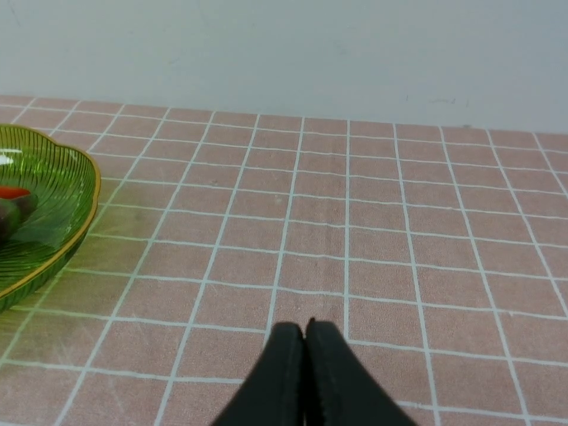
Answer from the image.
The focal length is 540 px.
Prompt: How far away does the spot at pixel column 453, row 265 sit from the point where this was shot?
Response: 44.4 cm

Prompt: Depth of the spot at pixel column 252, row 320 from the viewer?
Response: 37.9 cm

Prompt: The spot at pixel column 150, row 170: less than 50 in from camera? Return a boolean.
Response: true

